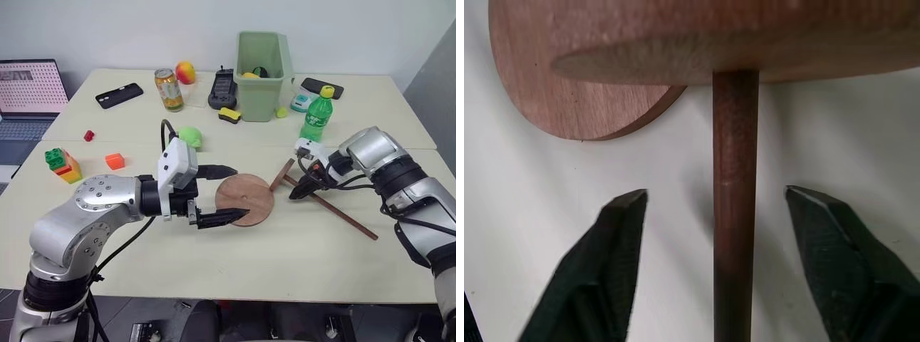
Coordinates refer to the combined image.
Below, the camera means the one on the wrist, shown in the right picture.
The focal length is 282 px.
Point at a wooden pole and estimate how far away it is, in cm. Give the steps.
Pixel: (735, 207)
Edges: (714, 206), (754, 206)
Span in the image = 754 - 714 = 40 px
Physical span ~ 1.2 cm
Distance = focal length * physical span / span in the image = 282 * 1.2 / 40 = 8.5 cm
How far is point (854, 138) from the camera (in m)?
0.101
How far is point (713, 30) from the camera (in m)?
0.044
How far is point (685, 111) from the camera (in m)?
0.131
